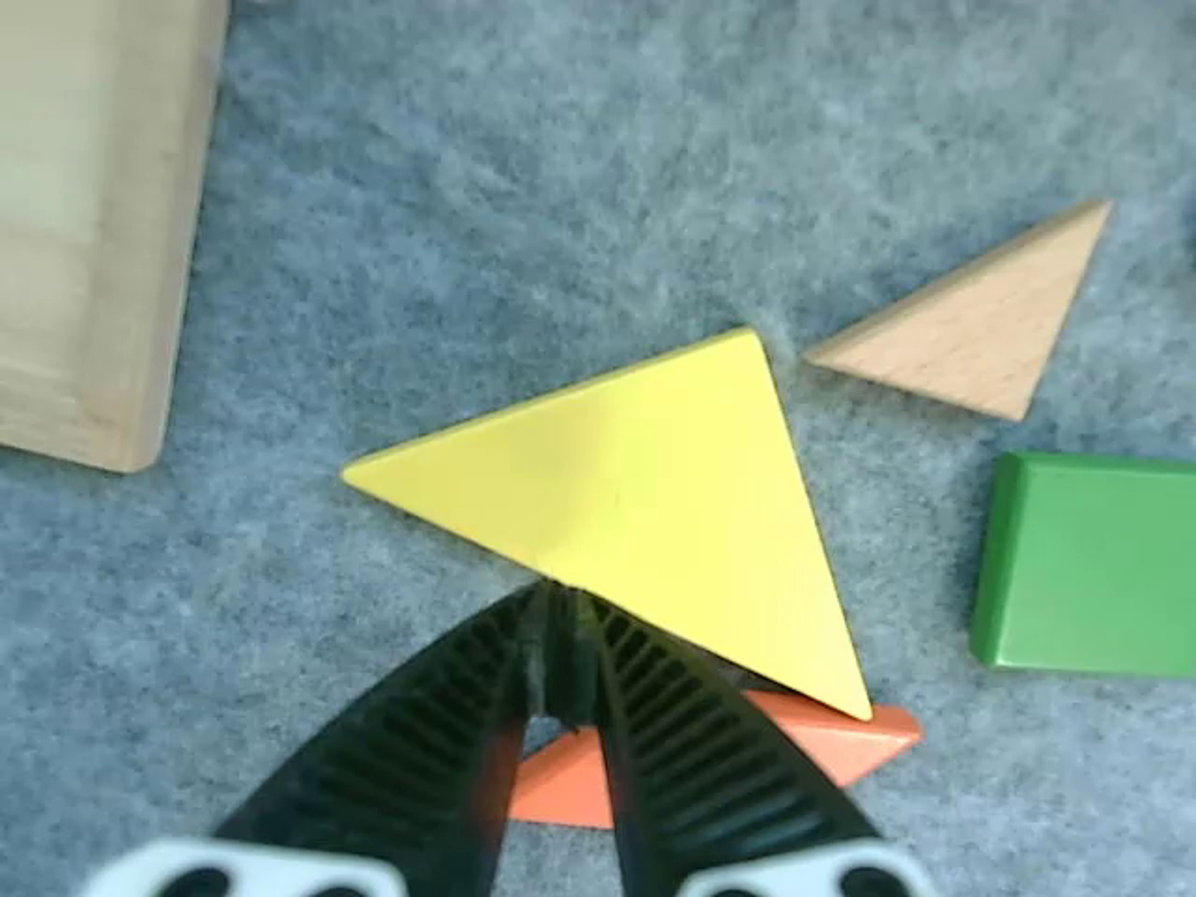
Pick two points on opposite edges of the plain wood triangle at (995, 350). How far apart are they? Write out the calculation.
True size: about 2.4 cm
Edge pixels: (953, 271), (1027, 410)
Size in pixels = sqrt((1027 - 953)^2 + (410 - 271)^2) = 157 px
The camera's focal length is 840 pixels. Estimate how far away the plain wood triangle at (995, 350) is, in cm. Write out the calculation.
Depth = focal length * true size / size in pixels = 840 * 2.4 / 157 = 12.8 cm
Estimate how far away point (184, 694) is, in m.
0.149
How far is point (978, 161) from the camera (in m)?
0.129
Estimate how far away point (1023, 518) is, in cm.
13.3
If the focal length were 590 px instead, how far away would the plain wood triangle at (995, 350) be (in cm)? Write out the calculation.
Depth = focal length * true size / size in pixels = 590 * 2.4 / 157 = 9.0 cm
